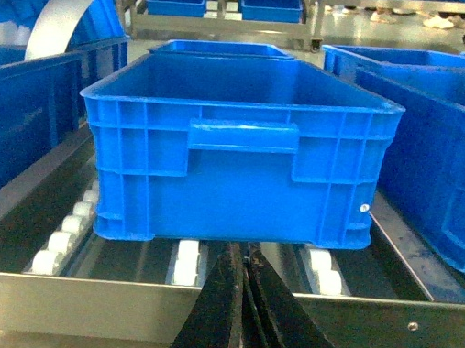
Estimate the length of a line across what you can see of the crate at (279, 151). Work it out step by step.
True size ≈ 29.0 cm
Edges: (96, 144), (383, 156)
Size in pixels = √((383 − 96)² + (156 − 144)²) = 287 px
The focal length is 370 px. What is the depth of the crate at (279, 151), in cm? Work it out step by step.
Distance = focal length × true size ÷ size in pixels = 370 × 29.0 ÷ 287 = 37.4 cm
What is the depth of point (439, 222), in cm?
41.3
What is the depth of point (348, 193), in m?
0.389
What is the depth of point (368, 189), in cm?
39.1
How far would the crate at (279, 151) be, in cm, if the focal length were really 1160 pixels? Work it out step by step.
Distance = focal length × true size ÷ size in pixels = 1160 × 29.0 ÷ 287 = 117.2 cm
